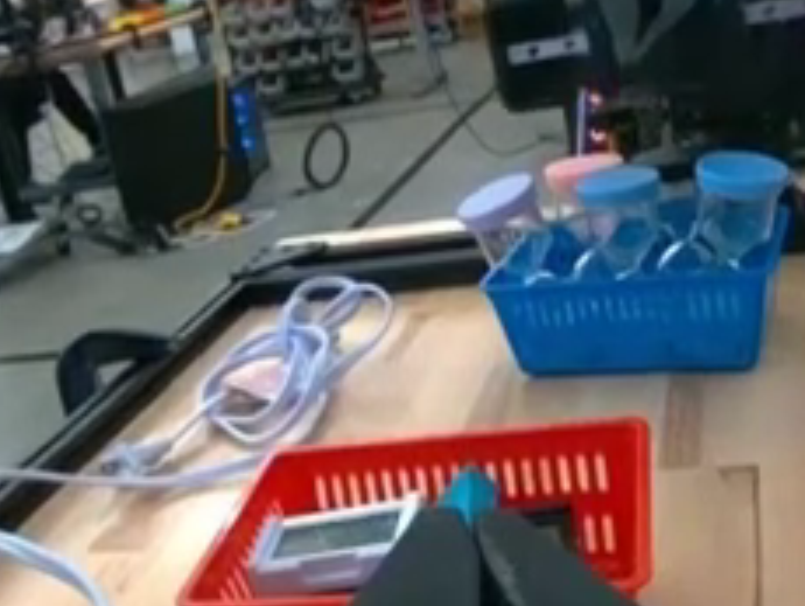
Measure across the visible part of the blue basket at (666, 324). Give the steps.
Real span ≈ 13.8 cm
Edge pixels: (512, 346), (771, 287)
Apparent span = √((771 - 512)² + (346 - 287)²) = 266 px
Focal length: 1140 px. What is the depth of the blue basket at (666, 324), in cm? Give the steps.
Distance from the camera = focal length · real span / apparent span = 1140 · 13.8 / 266 = 59.1 cm
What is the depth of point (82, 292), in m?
4.031
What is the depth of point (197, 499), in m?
0.574
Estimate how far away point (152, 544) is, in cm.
53.9
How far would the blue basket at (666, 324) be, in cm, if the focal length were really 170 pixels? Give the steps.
Distance from the camera = focal length · real span / apparent span = 170 · 13.8 / 266 = 8.8 cm
